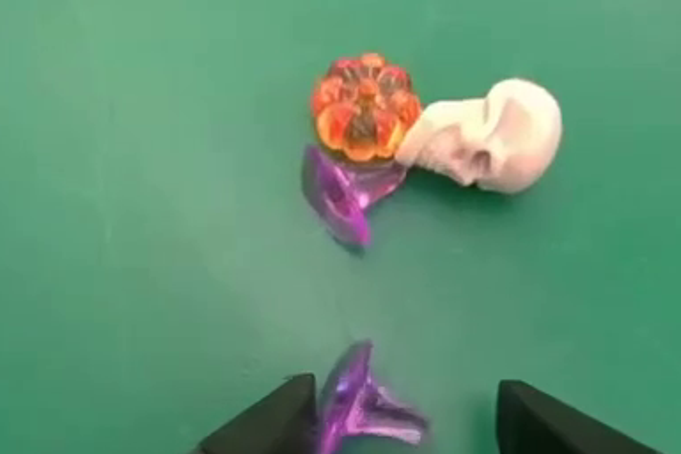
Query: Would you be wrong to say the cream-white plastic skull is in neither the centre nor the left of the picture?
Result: no
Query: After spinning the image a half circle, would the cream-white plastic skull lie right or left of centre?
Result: left
